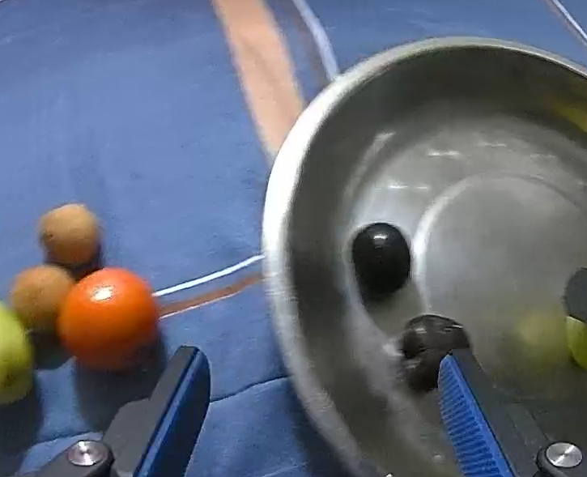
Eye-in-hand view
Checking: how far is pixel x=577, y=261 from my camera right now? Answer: 0.211 m
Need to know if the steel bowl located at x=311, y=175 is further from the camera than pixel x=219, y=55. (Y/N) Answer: N
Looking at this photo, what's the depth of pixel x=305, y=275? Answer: 0.173 m
